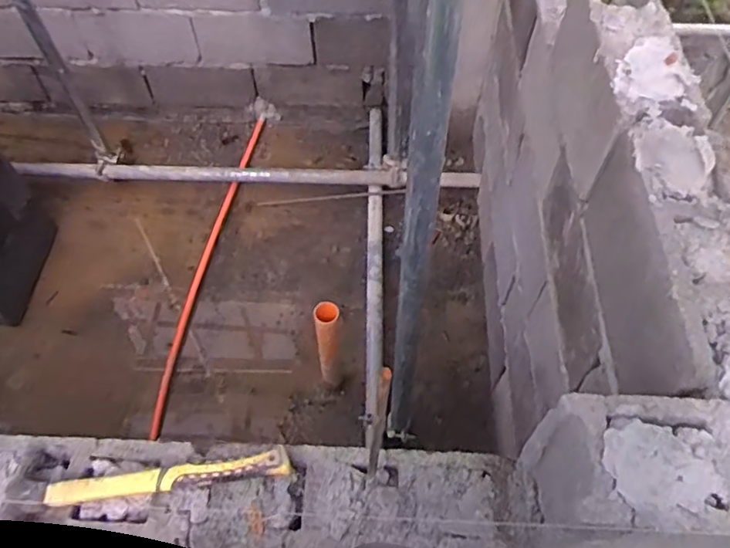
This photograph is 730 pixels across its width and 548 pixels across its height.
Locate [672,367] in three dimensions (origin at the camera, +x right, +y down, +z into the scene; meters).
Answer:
(0.330, 0.101, 0.632)

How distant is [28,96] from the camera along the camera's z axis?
2.165 meters

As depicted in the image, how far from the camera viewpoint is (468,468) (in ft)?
2.392

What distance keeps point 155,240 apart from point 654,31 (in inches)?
62.96

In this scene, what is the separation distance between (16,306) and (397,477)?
1.564 metres

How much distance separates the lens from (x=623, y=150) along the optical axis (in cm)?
78.5

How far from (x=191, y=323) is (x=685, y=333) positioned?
1.439 m

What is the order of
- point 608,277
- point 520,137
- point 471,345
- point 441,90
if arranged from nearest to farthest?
point 441,90
point 608,277
point 520,137
point 471,345

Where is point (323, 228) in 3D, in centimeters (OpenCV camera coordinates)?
(-13.7, -15.3, 195.9)

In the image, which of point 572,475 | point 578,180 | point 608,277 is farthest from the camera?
point 578,180

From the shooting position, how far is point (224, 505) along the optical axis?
0.698 meters

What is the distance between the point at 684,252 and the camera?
673 millimetres

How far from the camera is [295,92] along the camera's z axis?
2.130m

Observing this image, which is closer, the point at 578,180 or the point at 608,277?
the point at 608,277

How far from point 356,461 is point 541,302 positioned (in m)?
0.605

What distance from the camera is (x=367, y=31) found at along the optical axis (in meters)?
1.931

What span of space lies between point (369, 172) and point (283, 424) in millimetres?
865

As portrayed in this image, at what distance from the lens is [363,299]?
5.930 feet

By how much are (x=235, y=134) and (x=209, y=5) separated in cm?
45.3

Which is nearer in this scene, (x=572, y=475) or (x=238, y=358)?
(x=572, y=475)

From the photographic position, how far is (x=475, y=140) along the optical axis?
6.675 ft

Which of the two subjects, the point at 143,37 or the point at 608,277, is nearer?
the point at 608,277

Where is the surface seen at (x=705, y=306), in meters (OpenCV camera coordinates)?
(0.364, 0.035, 0.628)
